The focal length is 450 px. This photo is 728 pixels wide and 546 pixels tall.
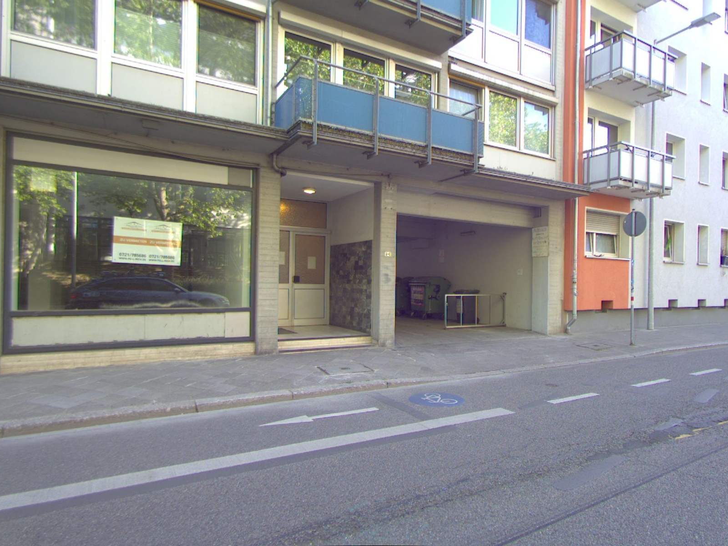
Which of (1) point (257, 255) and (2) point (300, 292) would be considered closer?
(1) point (257, 255)

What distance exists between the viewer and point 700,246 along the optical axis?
15779 mm

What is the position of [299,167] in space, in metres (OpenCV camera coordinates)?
(-1.23, -1.95, 8.67)

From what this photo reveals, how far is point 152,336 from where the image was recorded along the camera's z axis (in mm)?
7454

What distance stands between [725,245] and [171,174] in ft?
63.9

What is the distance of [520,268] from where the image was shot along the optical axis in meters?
12.9

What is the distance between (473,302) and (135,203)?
10106 mm

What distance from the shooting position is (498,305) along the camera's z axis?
1366 cm

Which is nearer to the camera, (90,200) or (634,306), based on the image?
(90,200)

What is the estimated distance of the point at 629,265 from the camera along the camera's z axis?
44.4ft

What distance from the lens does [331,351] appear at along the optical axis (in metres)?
8.49

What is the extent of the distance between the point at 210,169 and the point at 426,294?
360 inches

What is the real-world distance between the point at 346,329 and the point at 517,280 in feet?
18.9

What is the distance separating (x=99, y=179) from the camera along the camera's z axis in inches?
305

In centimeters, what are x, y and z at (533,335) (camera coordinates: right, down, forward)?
(429, 153, 1123)

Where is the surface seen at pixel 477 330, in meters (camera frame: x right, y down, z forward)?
(2.91, 1.42, 11.42)

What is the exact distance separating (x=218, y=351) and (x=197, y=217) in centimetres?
608

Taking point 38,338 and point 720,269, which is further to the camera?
point 720,269

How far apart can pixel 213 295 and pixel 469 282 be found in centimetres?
805

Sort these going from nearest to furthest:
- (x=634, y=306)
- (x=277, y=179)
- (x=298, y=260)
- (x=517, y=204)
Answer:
(x=277, y=179)
(x=298, y=260)
(x=517, y=204)
(x=634, y=306)

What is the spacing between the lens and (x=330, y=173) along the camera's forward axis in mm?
9011

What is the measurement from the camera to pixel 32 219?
430 inches

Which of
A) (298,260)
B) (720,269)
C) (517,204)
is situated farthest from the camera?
(720,269)
